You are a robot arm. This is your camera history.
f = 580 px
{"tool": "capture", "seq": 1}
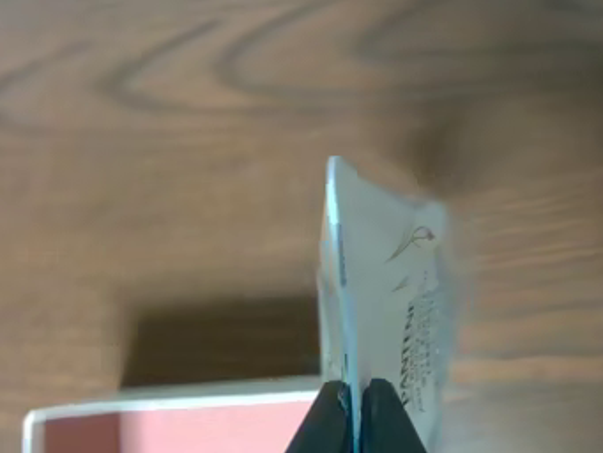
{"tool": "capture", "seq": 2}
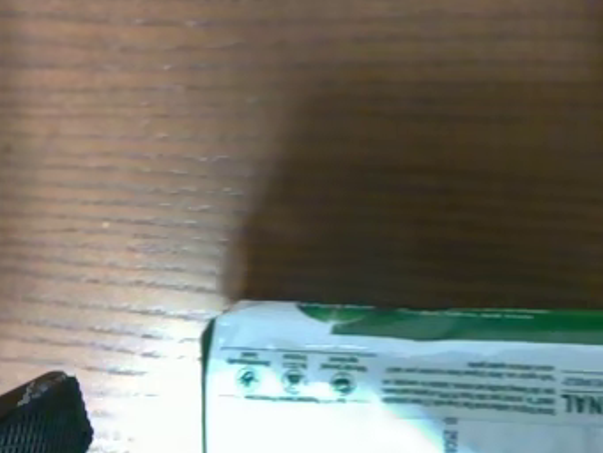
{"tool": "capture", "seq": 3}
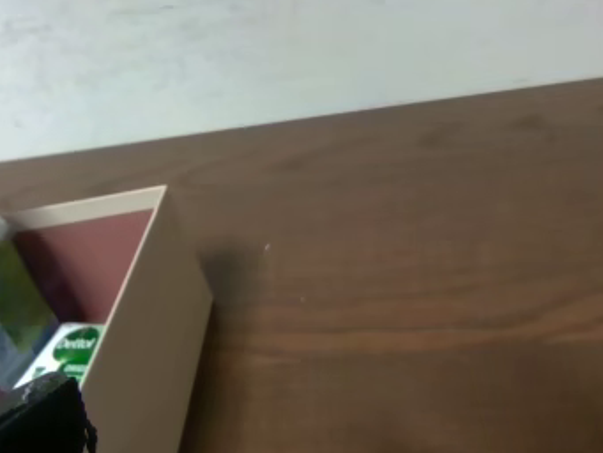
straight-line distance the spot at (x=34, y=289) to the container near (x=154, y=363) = 12 cm
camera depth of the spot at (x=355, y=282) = 39 cm
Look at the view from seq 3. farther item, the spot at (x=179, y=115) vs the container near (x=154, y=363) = The spot at (x=179, y=115)
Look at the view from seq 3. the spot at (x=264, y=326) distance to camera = 37 cm
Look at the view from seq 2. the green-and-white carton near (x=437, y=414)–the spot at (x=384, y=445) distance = 1 cm
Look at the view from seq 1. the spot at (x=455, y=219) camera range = 37 cm
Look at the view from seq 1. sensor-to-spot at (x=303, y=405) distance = 38 cm
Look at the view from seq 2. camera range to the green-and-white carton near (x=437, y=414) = 10 cm
